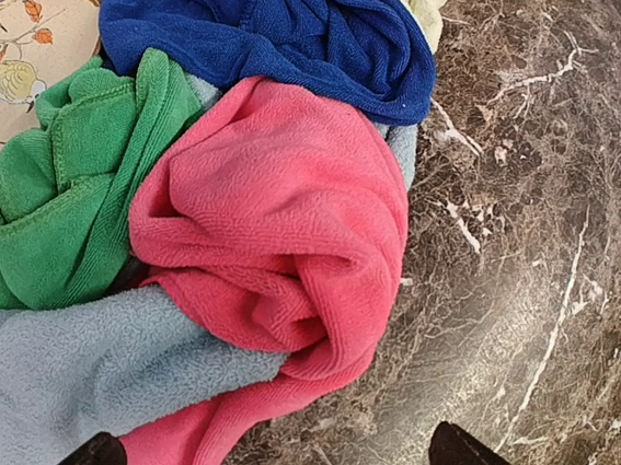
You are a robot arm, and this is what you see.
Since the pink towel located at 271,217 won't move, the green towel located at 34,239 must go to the right in the image to meet it.
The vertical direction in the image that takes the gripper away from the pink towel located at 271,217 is down.
